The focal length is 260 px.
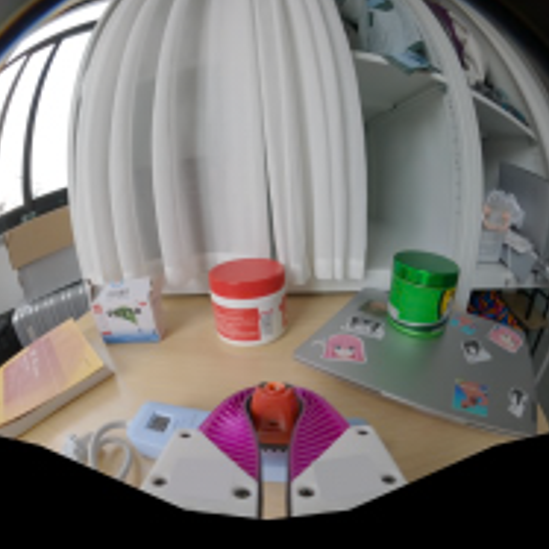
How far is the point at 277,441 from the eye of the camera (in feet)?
0.36

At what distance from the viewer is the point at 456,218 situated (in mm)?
413

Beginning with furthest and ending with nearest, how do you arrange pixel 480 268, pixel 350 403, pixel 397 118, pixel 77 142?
pixel 397 118 > pixel 480 268 > pixel 77 142 > pixel 350 403

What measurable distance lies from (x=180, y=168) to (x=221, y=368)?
285 millimetres

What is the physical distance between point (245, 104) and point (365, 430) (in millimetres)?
393

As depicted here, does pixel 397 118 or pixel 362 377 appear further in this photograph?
pixel 397 118

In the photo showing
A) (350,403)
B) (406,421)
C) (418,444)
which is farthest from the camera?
(350,403)

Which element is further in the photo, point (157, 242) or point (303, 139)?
point (157, 242)

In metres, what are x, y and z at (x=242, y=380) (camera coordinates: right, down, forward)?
(-0.034, 0.111, 0.254)

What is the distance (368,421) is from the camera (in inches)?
7.47

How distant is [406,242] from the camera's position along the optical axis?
0.59m

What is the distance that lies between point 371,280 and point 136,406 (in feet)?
1.25

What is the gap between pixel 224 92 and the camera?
1.054ft

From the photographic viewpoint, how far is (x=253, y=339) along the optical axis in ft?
0.99

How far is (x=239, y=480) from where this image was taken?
62mm

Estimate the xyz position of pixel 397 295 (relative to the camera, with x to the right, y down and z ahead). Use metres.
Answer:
(0.149, 0.023, 0.286)

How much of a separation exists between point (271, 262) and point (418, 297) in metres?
0.19

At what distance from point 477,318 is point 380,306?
164mm

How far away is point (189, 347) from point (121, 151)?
30.8 cm

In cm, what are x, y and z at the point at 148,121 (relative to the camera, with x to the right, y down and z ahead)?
(-19.6, -24.5, 31.6)

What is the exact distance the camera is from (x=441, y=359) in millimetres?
228

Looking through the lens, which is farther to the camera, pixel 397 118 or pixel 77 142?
pixel 397 118

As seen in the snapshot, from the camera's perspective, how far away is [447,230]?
18.24 inches
